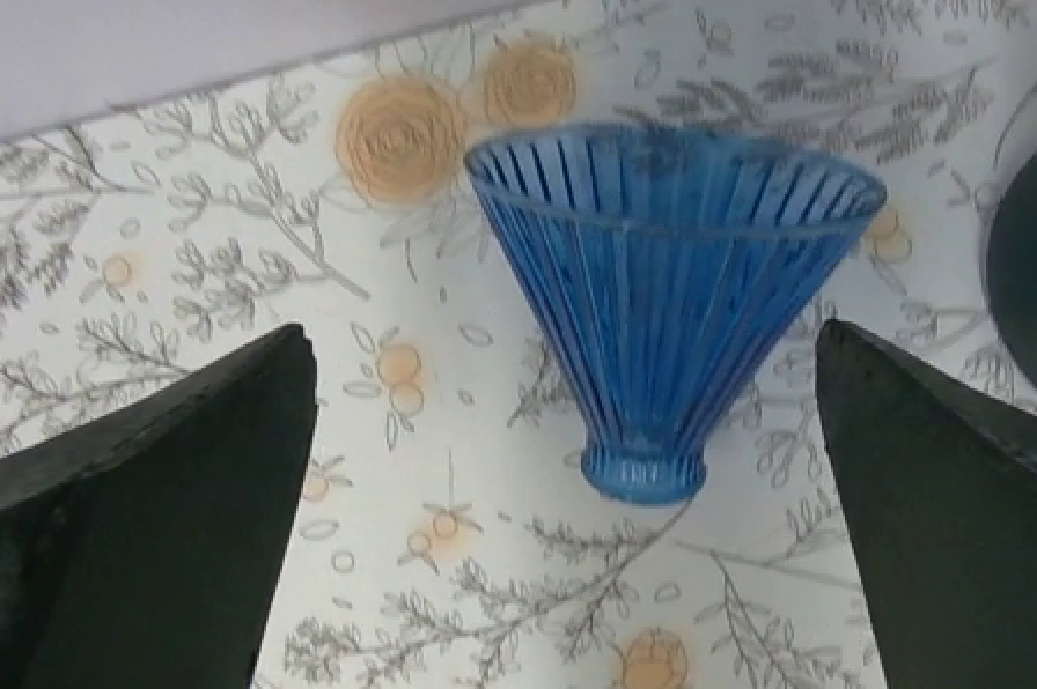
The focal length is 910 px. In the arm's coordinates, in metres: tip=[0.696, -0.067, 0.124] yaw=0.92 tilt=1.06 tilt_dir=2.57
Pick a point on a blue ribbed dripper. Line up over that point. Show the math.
Blue ribbed dripper: at (667, 292)
Spot straight below the gripper: (597, 361)
Gap right in the image ≈ 0.016 m
Gap up in the image ≈ 0.014 m
Image right, in the arm's axes = (cos(yaw), sin(yaw)) = (cos(0.92), sin(0.92)) = (0.606, 0.796)
Image up, in the arm's axes = (-sin(yaw), cos(yaw)) = (-0.796, 0.606)
Move = gap right × image right + gap up × image up = 0.016 × (0.606, 0.796) + 0.014 × (-0.796, 0.606) = (-0.001, 0.021) m
Target = tip + move = (0.696, -0.067) + (-0.001, 0.021) = (0.695, -0.046) m
Distance to move = √((-0.001)² + 0.021²) = 0.021 m
Lined up already (within 0.02 m)? 0.021 ≥ 0.02, so no
